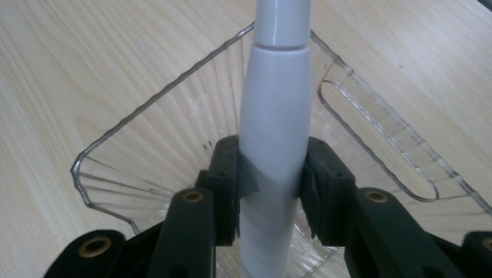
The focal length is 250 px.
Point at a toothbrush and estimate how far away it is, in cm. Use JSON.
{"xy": [275, 107], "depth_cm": 7.7}
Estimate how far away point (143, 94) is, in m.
0.205
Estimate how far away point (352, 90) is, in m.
0.204
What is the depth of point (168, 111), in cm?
20.1
